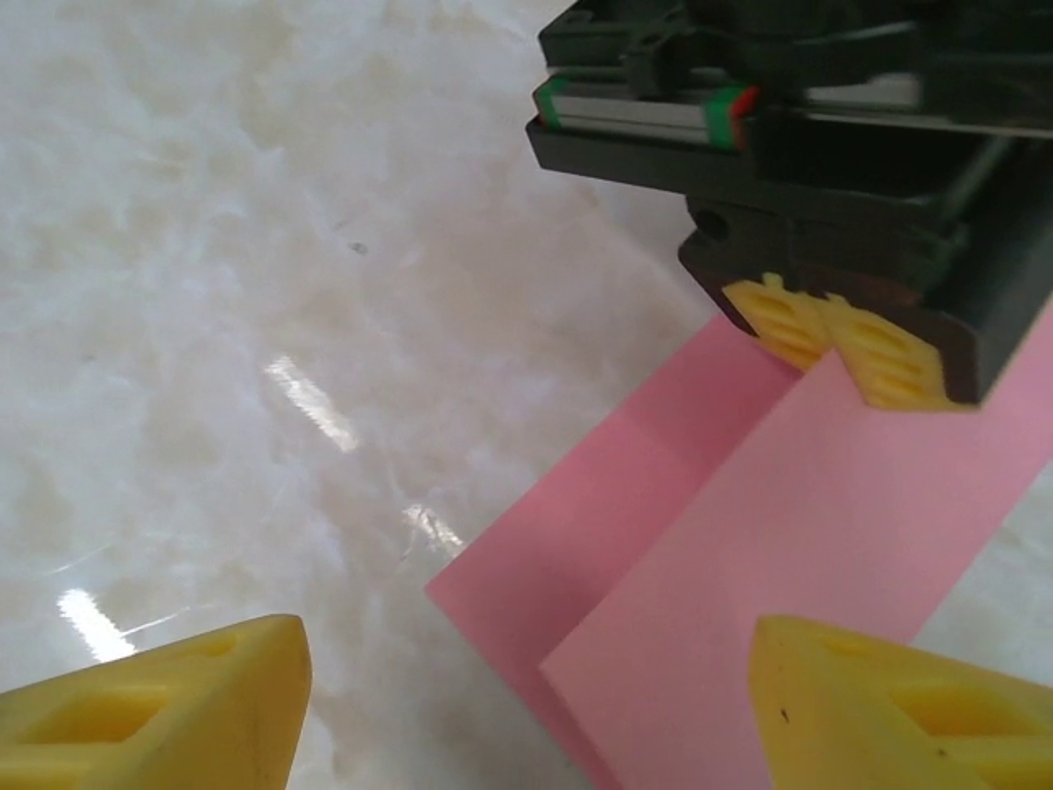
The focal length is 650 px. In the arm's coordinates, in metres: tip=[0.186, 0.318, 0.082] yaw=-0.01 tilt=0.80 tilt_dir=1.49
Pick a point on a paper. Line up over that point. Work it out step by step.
Paper: at (556, 552)
Spot straight below the gripper: (507, 642)
Error right in the picture ≈ 0.014 m
Error up in the picture ≈ 0.023 m
Picture right, in the arm's axes = (cos(yaw), sin(yaw)) = (cos(-0.01), sin(-0.01)) = (1.000, -0.010)
Picture up, in the arm's axes = (-sin(yaw), cos(yaw)) = (0.010, 1.000)
Move = error right × picture right + error up × picture up = 0.014 × (1.000, -0.010) + 0.023 × (0.010, 1.000) = (0.014, 0.023) m
Goal = tip + move = (0.186, 0.318) + (0.014, 0.023) = (0.200, 0.341) m
Distance to move = √(0.014² + 0.023²) = 0.027 m
Already lined up (within 0.02 m)? 0.027 ≥ 0.02, so no
